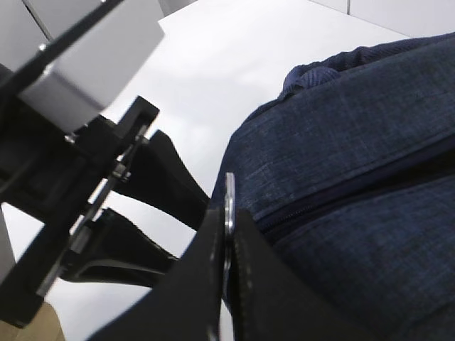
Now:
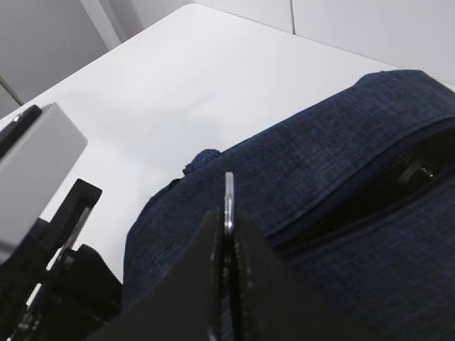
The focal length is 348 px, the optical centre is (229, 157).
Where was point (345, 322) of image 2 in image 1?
on the gripper
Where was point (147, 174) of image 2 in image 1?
[200, 134]
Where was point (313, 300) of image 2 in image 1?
on the gripper
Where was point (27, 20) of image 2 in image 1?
out of view
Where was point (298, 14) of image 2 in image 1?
out of view
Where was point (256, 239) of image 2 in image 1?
on the gripper
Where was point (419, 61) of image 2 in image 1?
out of view
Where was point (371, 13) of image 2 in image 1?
out of view
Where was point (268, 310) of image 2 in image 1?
on the gripper
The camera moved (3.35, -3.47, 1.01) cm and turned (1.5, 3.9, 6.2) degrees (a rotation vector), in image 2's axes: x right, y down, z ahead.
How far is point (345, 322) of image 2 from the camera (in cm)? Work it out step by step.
Match in image 1: it moves with the camera, so can't triangulate
Estimated depth: about 6.0 cm
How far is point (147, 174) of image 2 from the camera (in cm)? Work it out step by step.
Match in image 1: (200, 134)
Lens distortion: small
Corrected for the turn = (200, 134) rotated by (-1.5, -3.9, -6.2) degrees = (174, 148)
Shift in x = 174 - 147 = 27 px
Pixels from centre = 174 - 229 = -55 px
Depth = (focal length * move right - pixels from centre * move ahead) / shift = (348 * 3.35 - (-55) * 1.01) / 27 = (1165.8 - (-55.55)) / 27 = 1221.35 / 27 = 45.2 cm
